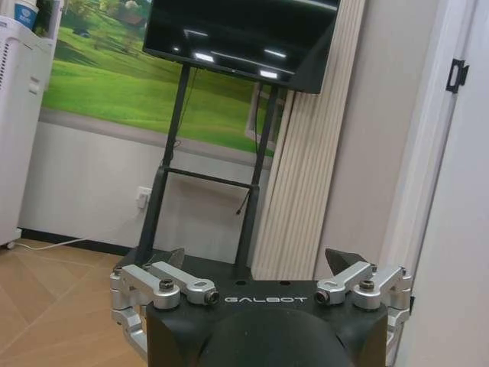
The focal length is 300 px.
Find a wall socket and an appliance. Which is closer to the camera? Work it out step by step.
Wall socket: at (143, 193), depth ≈ 177.8 cm
Appliance: at (270, 41), depth ≈ 155.4 cm
Comparison: 155.4 < 177.8
Answer: appliance
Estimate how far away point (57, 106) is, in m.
1.697
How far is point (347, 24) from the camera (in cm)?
172.5
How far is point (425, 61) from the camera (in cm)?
119.7
